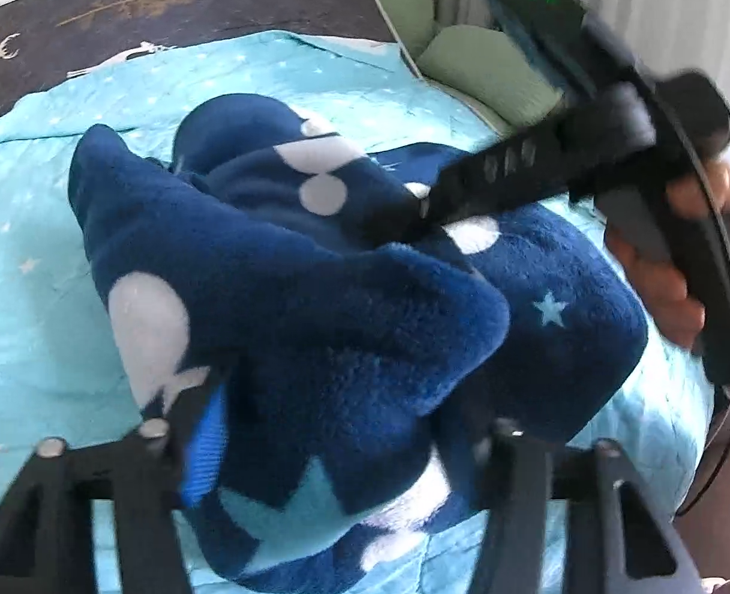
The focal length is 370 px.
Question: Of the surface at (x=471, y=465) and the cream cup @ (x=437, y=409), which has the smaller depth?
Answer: Not found.

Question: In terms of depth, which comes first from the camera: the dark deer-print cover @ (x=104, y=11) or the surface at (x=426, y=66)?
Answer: The dark deer-print cover @ (x=104, y=11).

